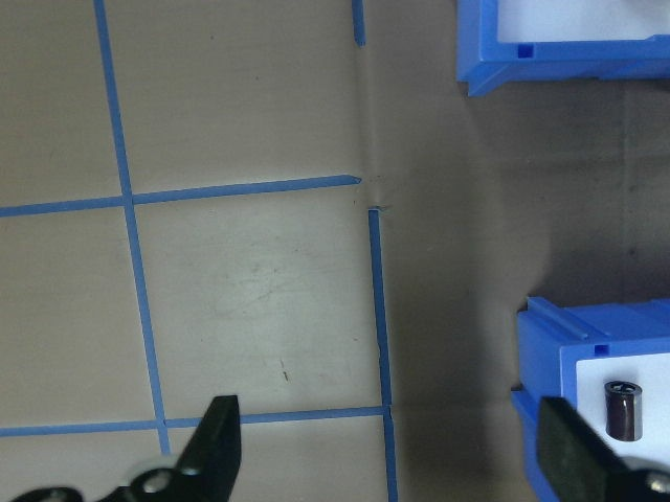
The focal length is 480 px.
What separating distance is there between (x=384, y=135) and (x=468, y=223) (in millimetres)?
115

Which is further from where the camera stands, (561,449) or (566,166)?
(566,166)

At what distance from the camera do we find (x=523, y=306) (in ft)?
1.553

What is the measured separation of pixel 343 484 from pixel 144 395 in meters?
0.230

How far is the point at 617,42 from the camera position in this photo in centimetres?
35.7

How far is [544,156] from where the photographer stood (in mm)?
449

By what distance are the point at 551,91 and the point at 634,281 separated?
0.198m

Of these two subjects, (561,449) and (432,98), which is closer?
(561,449)

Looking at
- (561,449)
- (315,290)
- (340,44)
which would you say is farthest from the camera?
(315,290)

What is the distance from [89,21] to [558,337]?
50.4 centimetres

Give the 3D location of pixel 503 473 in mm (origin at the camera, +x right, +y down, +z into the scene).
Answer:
(170, 231, 502)

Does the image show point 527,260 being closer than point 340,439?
Yes

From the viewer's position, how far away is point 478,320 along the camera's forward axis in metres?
0.477

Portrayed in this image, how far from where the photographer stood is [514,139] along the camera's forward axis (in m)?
0.448

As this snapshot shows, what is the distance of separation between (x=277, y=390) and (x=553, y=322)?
0.901 feet

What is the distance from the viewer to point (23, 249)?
0.488m

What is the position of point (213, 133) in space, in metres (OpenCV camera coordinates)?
(-0.120, -0.113, 0.461)

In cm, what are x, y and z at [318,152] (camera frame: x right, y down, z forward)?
(-2.0, -9.4, 45.8)

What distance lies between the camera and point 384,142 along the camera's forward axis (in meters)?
0.454

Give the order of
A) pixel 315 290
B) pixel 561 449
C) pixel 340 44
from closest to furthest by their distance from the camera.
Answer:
pixel 561 449 < pixel 340 44 < pixel 315 290

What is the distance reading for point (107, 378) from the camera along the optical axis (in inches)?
19.95

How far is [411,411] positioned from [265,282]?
199mm

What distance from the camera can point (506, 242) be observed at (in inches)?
18.25
